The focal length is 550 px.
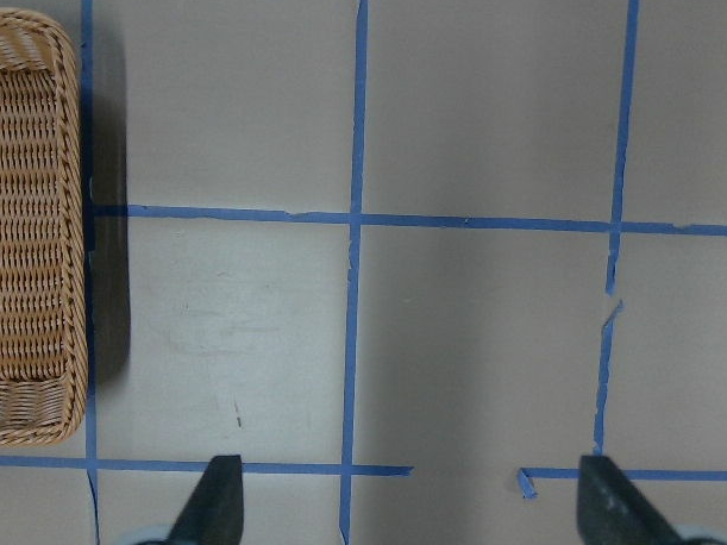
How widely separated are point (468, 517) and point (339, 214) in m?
0.316

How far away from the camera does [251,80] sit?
490mm

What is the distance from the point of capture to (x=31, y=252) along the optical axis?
49.1cm

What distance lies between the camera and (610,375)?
52.4cm

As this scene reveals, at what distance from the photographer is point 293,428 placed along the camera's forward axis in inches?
20.58

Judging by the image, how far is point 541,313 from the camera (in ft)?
1.696

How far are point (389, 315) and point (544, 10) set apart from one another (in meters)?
0.307

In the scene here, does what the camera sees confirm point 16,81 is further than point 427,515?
No

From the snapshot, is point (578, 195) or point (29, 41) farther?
point (578, 195)

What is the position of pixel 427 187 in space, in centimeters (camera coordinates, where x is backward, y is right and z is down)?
(-50.3, 5.9, -7.8)

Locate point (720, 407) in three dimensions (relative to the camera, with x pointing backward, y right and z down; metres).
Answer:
(-0.530, 0.344, 0.130)

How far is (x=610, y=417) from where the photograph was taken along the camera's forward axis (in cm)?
52.8

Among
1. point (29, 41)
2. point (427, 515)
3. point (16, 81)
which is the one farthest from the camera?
point (427, 515)

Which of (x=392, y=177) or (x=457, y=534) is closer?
(x=392, y=177)

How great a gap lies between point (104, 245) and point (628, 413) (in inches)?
20.31

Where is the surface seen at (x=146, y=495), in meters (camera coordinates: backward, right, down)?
(-0.526, -0.206, 0.213)

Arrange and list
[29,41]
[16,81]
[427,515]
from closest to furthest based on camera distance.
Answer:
[29,41] → [16,81] → [427,515]

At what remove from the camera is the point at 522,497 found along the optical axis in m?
0.534

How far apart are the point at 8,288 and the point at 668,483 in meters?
0.644

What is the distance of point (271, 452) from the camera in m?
0.525

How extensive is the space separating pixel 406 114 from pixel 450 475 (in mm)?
342

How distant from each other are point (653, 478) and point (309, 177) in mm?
439

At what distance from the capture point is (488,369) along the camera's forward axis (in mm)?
521
